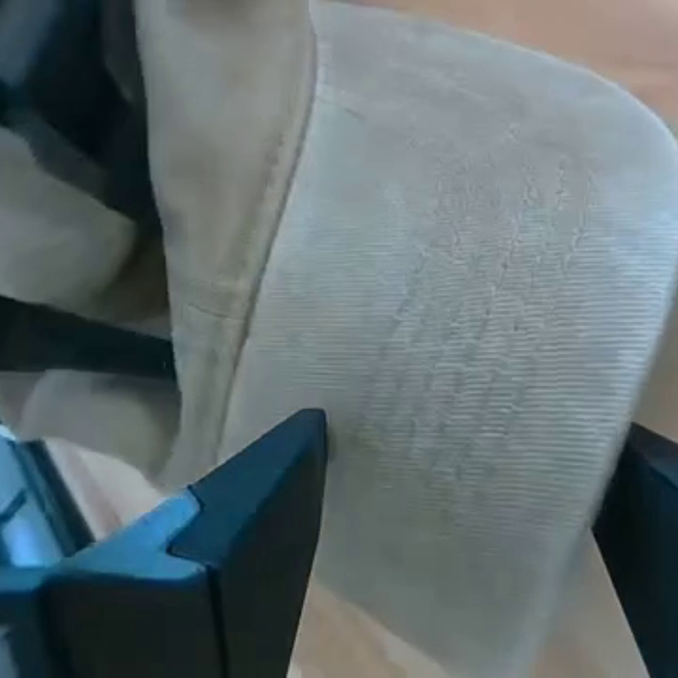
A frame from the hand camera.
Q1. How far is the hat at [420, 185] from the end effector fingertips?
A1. 1.8 inches.

